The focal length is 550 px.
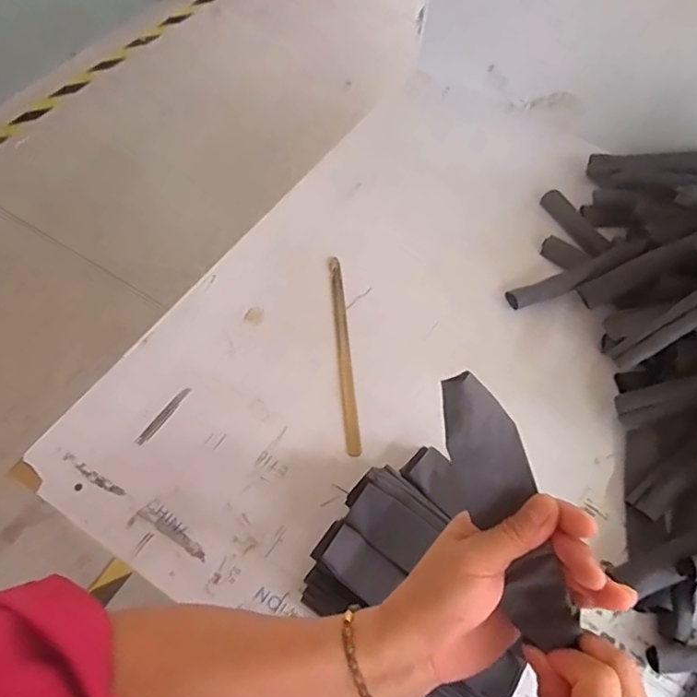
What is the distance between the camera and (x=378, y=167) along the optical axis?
0.842 m

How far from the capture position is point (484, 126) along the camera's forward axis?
0.908 meters

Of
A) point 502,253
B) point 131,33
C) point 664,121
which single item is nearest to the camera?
point 502,253

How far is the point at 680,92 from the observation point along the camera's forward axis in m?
0.834

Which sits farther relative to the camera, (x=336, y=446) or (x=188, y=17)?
(x=188, y=17)

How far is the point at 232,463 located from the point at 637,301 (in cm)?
50.6

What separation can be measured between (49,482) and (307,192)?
1.629ft

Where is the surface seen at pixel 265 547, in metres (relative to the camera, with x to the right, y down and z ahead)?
(-0.084, 0.199, 0.548)

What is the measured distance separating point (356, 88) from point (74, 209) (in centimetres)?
117.8

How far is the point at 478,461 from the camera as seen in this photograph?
338 mm

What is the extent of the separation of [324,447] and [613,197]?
544 millimetres

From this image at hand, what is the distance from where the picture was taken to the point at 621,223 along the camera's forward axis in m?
0.787

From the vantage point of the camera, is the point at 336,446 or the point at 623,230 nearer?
the point at 336,446

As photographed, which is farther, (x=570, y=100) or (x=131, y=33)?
(x=131, y=33)

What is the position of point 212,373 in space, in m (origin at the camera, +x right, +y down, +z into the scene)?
(-0.159, 0.030, 0.645)

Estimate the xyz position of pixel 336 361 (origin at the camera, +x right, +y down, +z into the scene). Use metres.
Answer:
(-0.014, 0.016, 0.665)

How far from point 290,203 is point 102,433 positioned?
39.6 cm

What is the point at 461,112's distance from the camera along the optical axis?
3.009 feet

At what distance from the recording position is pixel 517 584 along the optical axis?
32.3 centimetres

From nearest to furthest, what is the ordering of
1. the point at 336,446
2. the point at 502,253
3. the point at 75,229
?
the point at 336,446 < the point at 502,253 < the point at 75,229

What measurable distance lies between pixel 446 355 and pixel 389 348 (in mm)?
69

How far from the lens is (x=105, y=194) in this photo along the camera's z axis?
1960 mm

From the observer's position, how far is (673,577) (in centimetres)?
53.1
